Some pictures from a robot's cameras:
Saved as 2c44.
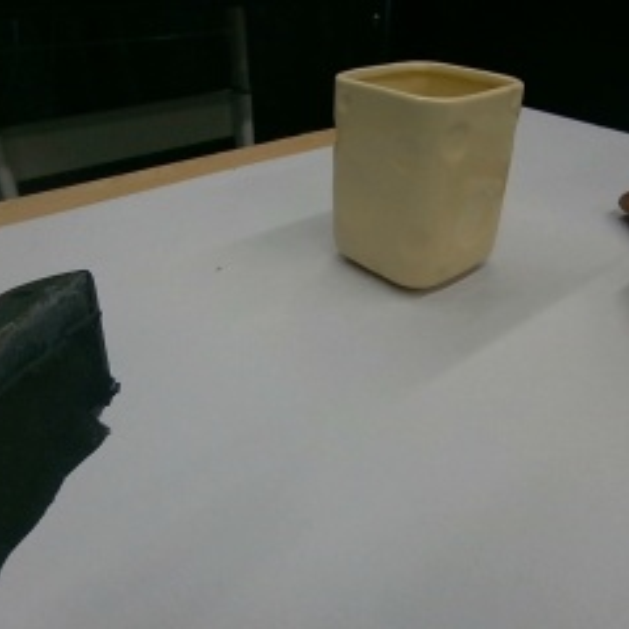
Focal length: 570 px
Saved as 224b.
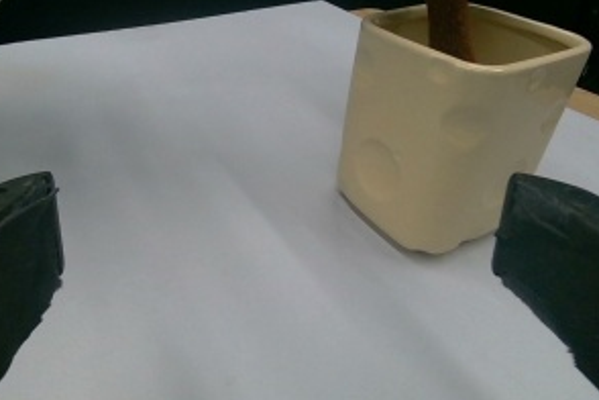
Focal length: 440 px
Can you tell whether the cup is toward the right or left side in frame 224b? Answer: right
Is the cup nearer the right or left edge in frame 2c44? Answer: right
